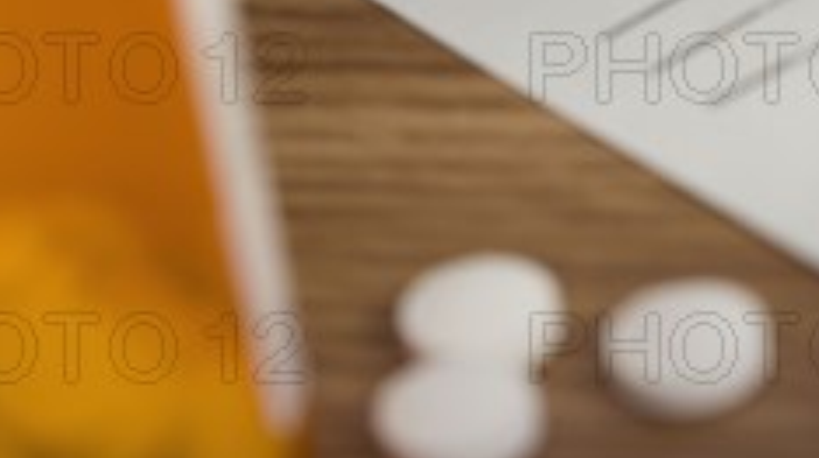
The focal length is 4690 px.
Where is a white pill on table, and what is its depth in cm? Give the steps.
Position in the image: (460, 424)
Edges: (372, 421), (544, 424)
Size in the image = √((544 - 372)² + (424 - 421)²) = 172 px
Actual size ≈ 1.1 cm
Depth = focal length · actual size / size in the image = 4690 · 1.1 / 172 = 30.0 cm
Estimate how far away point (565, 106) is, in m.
0.32
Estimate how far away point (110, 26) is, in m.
0.27
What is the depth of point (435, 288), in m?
0.31
